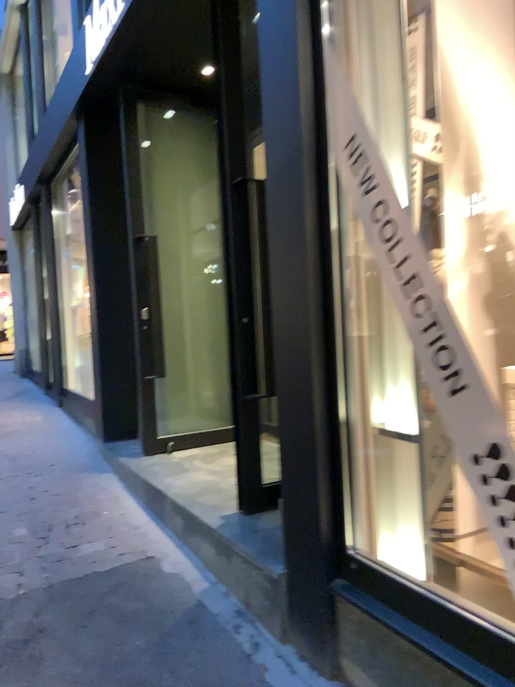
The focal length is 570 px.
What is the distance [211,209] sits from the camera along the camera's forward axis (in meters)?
4.47

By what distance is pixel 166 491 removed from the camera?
309 centimetres

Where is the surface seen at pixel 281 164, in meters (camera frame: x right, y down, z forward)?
(0.09, -0.58, 1.93)

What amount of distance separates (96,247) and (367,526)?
3518 mm

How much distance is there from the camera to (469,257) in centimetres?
218

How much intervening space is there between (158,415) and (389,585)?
2911 mm

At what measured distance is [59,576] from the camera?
2561 millimetres

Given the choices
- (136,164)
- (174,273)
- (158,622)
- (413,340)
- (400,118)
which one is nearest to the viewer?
(413,340)

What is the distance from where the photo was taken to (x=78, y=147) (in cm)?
499

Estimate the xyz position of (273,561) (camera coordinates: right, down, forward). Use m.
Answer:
(0.06, 0.81, 2.07)

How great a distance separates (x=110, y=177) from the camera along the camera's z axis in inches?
179

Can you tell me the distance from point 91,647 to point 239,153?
6.73 ft

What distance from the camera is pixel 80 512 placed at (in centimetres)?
329

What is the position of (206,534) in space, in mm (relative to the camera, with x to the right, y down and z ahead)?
(-225, 895, 2586)

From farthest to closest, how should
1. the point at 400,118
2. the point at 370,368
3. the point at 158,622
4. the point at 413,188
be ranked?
the point at 400,118, the point at 413,188, the point at 158,622, the point at 370,368

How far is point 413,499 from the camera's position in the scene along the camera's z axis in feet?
9.94

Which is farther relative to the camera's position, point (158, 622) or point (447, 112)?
point (447, 112)

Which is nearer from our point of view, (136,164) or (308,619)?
(308,619)

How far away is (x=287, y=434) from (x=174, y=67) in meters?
2.85

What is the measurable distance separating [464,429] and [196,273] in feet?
10.5

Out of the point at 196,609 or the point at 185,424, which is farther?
the point at 185,424

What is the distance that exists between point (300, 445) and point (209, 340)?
2530mm

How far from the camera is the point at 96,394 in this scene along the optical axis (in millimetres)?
4664
